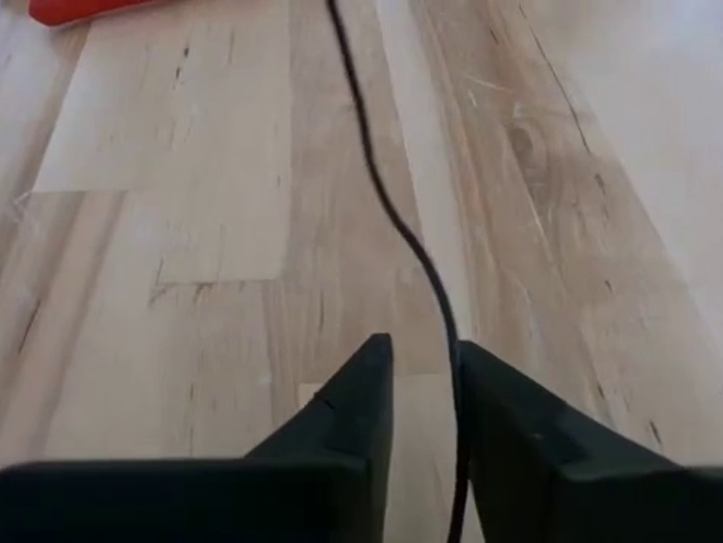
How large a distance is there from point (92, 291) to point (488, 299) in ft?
0.396

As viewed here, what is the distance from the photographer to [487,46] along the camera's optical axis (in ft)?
0.760

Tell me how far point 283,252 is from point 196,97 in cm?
8.5

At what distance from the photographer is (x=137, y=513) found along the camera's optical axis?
0.116 feet

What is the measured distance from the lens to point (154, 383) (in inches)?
5.24

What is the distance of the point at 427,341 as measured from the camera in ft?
0.475

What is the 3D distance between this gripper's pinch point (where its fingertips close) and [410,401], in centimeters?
3.1

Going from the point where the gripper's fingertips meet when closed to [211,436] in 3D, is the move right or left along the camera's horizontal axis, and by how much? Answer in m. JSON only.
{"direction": "left", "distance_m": 0.053}

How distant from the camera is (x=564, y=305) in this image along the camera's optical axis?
155mm

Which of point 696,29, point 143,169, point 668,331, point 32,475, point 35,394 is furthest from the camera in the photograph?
point 696,29

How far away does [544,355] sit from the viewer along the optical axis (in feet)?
0.473

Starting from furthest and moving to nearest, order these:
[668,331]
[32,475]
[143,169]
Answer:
[143,169]
[668,331]
[32,475]

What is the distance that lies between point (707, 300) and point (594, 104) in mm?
101

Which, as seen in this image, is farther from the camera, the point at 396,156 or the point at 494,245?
the point at 396,156

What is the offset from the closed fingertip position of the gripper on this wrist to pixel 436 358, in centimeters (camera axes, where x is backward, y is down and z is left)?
(-3.3, 0.6, -0.7)

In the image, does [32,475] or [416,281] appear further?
[416,281]

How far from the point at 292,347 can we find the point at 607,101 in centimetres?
17.9

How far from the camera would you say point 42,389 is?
130 millimetres

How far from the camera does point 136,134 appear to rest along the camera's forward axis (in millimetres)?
184

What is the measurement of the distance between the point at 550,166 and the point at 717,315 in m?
0.078

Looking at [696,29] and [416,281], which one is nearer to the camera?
[416,281]

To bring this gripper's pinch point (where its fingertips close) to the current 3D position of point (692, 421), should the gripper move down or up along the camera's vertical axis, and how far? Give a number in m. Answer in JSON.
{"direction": "down", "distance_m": 0.024}

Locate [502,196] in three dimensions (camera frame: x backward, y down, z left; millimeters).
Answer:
(-179, -28, -52)

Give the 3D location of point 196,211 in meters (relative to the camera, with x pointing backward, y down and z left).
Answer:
(-0.166, -0.020, 0.056)

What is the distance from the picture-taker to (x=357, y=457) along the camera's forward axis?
0.058m

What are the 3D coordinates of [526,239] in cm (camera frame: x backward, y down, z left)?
(-16.8, -1.1, -5.8)

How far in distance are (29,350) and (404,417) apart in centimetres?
10.5
